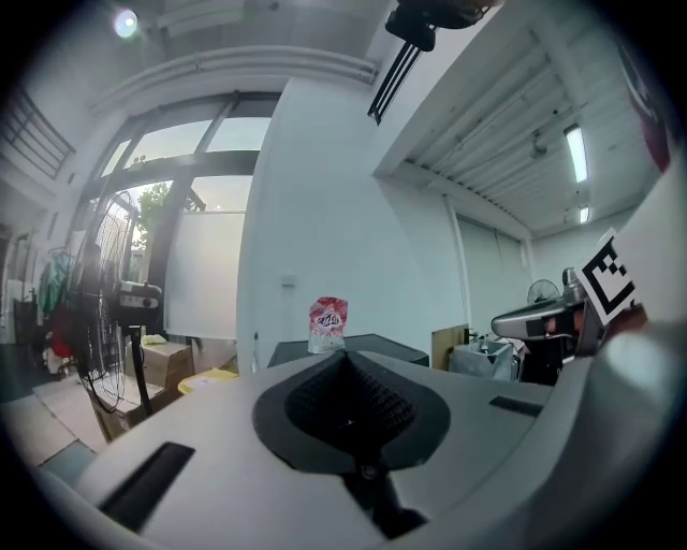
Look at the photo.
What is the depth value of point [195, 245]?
Approx. 1.34 metres

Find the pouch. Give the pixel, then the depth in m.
[327, 323], 0.77 metres

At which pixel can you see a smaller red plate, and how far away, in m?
Not in the image

